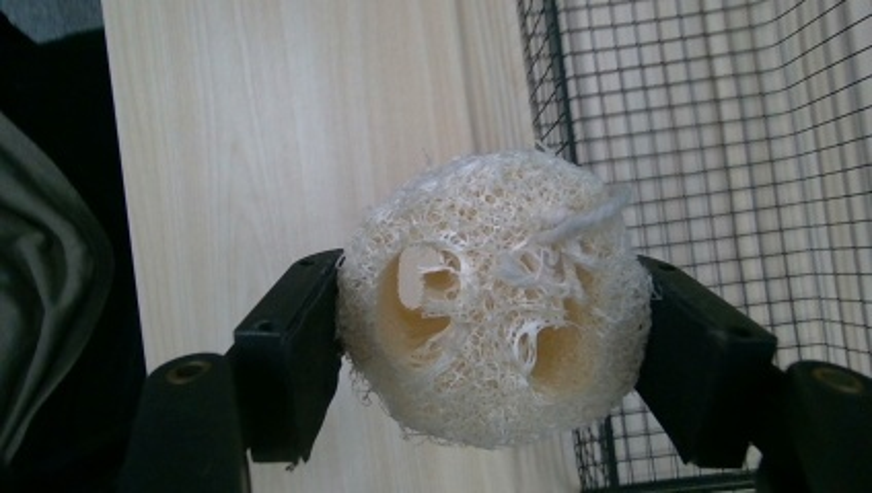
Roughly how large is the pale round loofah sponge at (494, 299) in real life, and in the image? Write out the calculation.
True size ≈ 5.4 cm
Edges: (340, 299), (648, 299)
Size in the image = 648 − 340 = 308 px
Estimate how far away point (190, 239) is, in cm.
26.3
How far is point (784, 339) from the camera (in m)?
0.250
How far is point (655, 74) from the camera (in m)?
0.256
